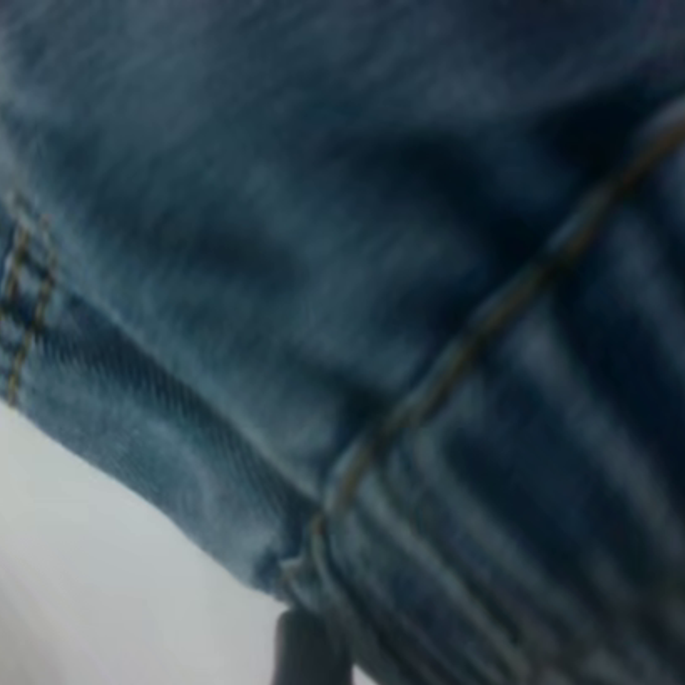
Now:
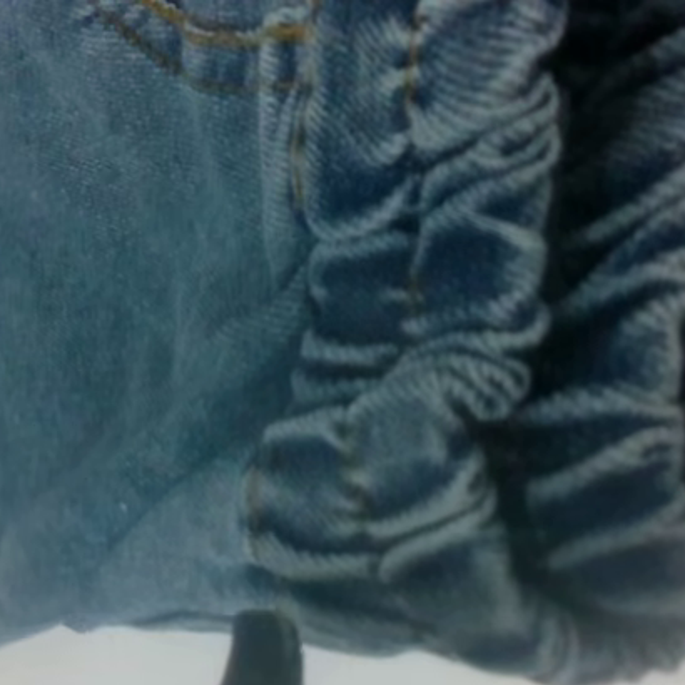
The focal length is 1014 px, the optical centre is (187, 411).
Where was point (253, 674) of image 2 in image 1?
on the gripper
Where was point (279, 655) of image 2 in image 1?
on the gripper
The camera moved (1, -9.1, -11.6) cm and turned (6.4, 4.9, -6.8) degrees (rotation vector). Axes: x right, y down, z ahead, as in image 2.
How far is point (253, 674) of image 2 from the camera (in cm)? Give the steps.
Match in image 1: it moves with the camera, so can't triangulate
Depth by eye ≈ 10.6 cm
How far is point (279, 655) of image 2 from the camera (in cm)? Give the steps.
Match in image 1: it moves with the camera, so can't triangulate
Depth by eye ≈ 11.0 cm
